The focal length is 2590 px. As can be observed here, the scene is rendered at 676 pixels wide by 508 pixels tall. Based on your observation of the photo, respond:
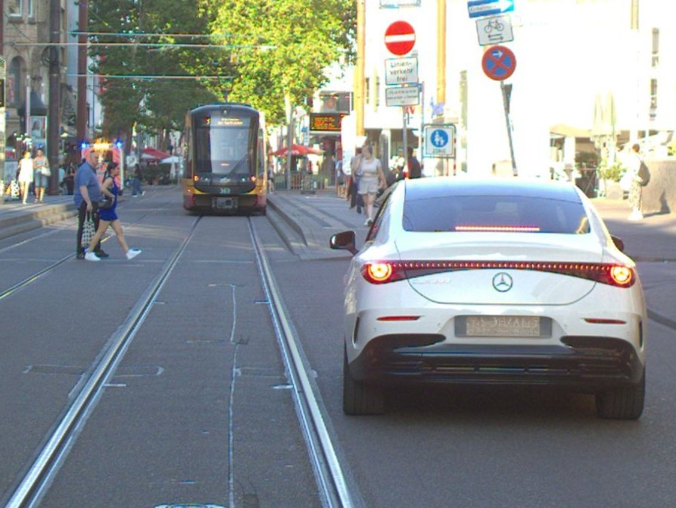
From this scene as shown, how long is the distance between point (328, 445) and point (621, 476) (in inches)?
77.9

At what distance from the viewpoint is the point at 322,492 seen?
484 inches

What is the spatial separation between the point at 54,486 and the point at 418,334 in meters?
2.87

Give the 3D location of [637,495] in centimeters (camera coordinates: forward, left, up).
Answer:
(1241, -143, -114)

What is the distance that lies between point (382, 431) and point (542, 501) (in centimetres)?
315

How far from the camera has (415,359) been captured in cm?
1470

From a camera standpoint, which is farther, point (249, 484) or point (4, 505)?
point (249, 484)

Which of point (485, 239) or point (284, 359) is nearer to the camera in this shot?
point (485, 239)

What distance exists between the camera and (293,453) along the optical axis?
46.5ft

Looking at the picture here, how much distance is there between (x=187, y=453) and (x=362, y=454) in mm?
955

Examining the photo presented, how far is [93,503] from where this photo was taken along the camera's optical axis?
1171 centimetres

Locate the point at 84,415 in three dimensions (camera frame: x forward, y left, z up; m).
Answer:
(15.94, 1.56, -0.99)

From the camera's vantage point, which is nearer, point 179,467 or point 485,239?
point 179,467

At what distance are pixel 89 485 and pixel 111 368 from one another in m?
7.18

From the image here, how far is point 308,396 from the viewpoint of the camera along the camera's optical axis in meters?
17.4

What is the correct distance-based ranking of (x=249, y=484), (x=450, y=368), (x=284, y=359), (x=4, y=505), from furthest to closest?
1. (x=284, y=359)
2. (x=450, y=368)
3. (x=249, y=484)
4. (x=4, y=505)

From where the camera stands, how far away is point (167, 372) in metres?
19.2

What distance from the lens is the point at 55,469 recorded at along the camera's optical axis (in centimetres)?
1323

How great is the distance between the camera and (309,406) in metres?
16.7

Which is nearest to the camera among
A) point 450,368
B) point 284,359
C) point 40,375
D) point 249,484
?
point 249,484

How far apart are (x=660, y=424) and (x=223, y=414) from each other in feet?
8.80

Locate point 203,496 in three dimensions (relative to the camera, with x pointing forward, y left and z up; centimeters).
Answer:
(1209, 63, -112)

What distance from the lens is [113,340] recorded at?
2249 centimetres
